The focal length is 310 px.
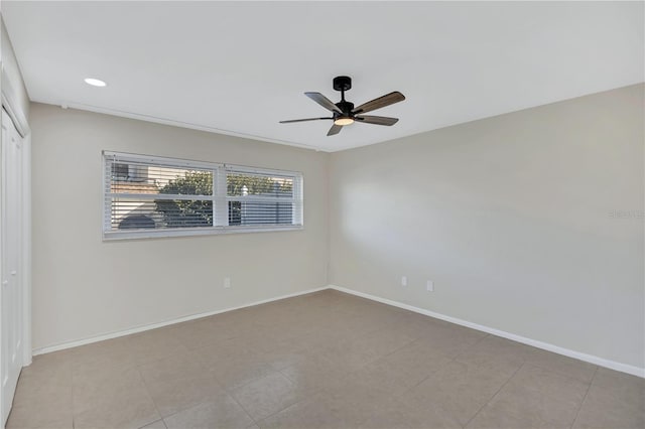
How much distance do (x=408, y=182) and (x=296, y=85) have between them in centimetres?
229

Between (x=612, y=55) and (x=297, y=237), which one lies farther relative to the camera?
(x=297, y=237)

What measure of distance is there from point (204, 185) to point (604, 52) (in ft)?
13.2

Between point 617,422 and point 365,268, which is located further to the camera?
point 365,268

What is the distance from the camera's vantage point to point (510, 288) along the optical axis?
3287mm

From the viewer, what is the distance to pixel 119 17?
1704mm

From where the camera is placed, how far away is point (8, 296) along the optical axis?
2133 mm

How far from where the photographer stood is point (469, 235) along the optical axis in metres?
3.63

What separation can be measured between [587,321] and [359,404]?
2289mm

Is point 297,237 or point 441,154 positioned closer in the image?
point 441,154

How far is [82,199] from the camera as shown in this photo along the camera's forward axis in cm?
313

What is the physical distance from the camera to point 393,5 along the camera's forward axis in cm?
162

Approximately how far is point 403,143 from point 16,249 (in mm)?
4219

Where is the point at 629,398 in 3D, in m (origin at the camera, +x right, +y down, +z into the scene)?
(2.26, 1.35, 2.26)

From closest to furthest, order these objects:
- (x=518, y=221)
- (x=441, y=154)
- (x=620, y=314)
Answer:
(x=620, y=314)
(x=518, y=221)
(x=441, y=154)

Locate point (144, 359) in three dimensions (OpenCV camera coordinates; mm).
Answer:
(-1639, 1333, 2826)

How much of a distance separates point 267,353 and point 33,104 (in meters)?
3.25

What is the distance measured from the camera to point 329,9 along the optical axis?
1647 millimetres

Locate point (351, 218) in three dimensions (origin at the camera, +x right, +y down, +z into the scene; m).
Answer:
(0.48, 0.06, 5.07)

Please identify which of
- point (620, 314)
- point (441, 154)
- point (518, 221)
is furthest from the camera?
point (441, 154)

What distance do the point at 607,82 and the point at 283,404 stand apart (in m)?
3.61

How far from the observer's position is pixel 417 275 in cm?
415

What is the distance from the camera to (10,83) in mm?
1903
